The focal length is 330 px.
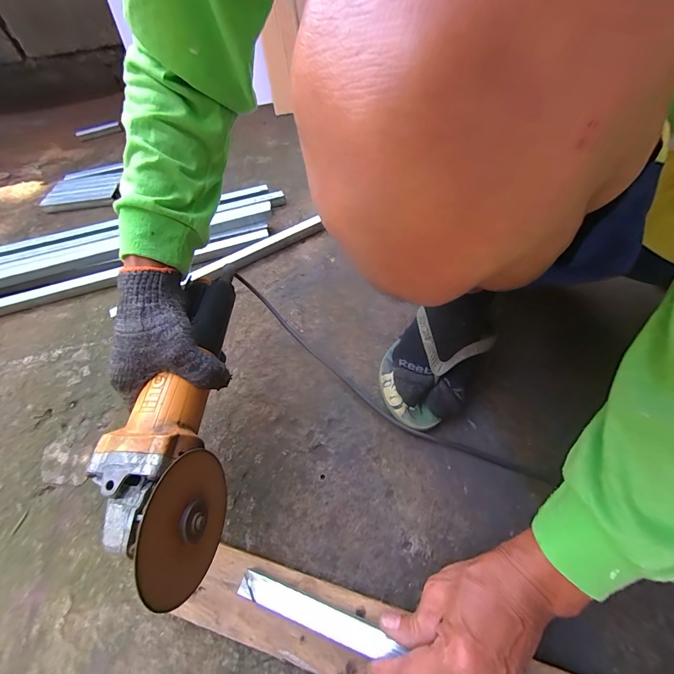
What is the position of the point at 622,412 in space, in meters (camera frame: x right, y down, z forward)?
(0.196, 0.052, 0.227)

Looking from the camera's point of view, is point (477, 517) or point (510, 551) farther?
point (477, 517)

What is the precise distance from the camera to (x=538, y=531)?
0.241 m

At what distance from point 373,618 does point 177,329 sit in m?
0.302

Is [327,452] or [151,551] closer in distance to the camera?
[151,551]

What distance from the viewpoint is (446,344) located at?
0.406 meters

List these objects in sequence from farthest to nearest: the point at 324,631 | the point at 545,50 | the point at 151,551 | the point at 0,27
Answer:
the point at 0,27 → the point at 324,631 → the point at 151,551 → the point at 545,50

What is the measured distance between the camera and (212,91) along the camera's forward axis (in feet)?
0.981

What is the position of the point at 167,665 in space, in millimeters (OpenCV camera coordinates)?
(-151, 291, 293)

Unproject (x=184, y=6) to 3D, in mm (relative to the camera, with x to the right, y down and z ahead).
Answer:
(-111, -239, 239)

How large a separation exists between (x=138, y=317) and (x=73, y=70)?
130.7 centimetres

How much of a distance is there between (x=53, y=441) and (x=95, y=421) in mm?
51

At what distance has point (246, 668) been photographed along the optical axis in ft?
0.945

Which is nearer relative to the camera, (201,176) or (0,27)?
(201,176)

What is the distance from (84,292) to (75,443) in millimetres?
281

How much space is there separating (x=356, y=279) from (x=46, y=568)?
511 mm

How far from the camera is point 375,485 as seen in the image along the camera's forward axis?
36.5 cm

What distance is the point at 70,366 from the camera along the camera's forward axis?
1.601 feet

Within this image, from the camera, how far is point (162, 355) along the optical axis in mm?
280

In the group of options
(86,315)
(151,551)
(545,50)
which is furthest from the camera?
(86,315)

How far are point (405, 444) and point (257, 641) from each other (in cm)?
22.7

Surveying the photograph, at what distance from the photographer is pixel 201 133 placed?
0.318 meters

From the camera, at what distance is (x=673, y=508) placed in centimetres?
19.3
